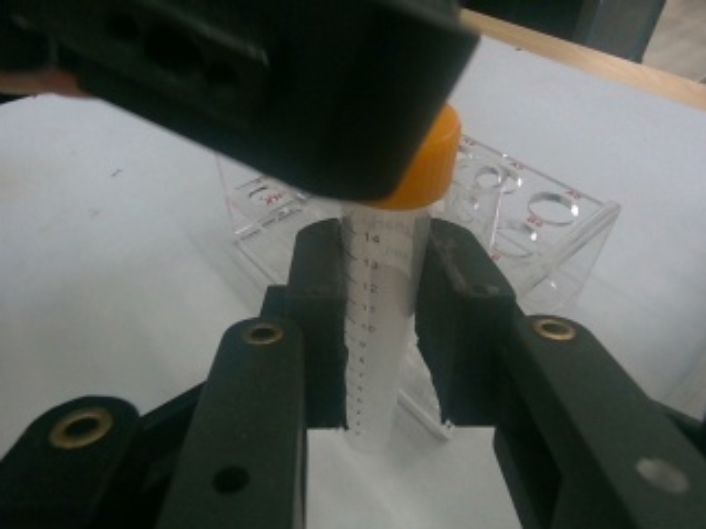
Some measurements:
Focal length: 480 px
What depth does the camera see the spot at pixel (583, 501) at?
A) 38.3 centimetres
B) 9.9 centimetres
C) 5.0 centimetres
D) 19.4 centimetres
C)
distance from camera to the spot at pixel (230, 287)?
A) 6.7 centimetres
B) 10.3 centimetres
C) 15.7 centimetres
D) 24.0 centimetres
D)
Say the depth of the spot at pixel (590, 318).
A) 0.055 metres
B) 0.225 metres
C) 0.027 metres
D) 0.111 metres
B)
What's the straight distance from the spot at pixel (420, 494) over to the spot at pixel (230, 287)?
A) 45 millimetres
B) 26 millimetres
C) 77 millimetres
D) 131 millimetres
D)
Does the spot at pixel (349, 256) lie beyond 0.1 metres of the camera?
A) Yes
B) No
B)
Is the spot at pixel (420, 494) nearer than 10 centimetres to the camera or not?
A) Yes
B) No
B)
